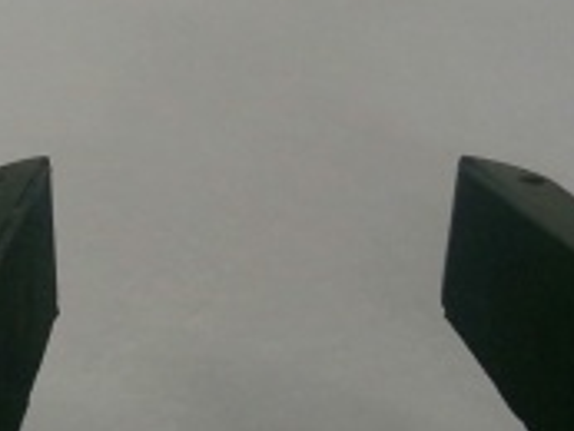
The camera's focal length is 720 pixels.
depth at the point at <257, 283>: 0.183 m
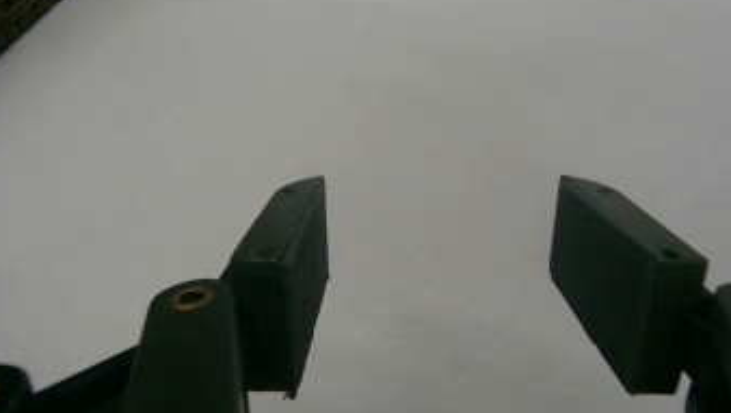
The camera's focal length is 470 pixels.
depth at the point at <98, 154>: 0.254 m
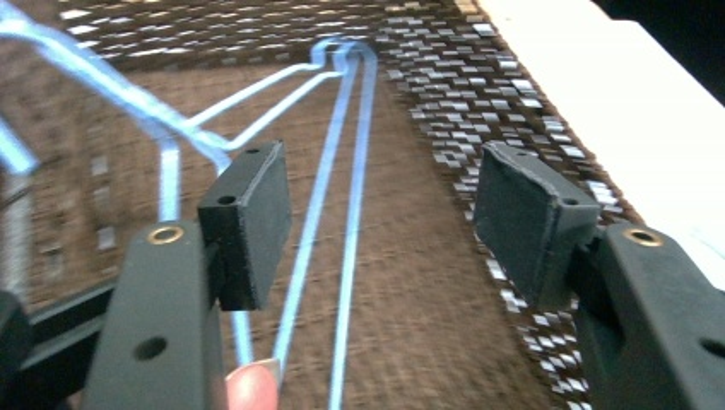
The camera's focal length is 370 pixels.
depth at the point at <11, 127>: 0.229 m
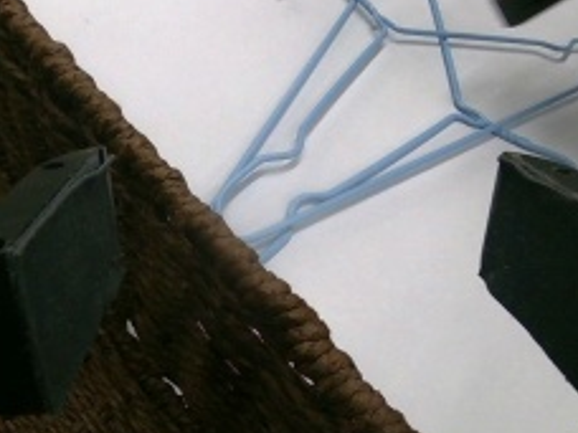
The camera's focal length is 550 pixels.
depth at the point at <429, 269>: 0.292 m
